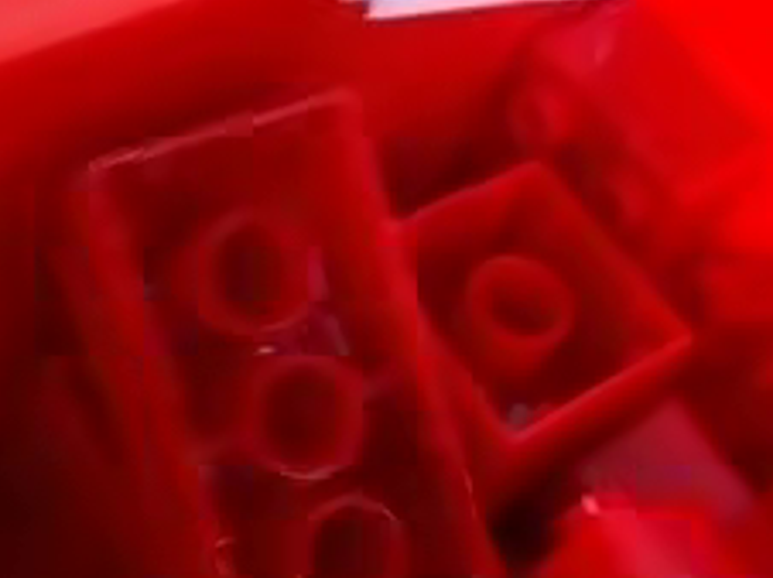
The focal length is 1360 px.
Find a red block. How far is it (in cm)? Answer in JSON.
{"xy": [237, 282], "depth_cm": 14.1}
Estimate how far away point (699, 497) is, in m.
0.16
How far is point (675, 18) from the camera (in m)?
0.18
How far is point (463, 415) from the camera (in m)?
0.15
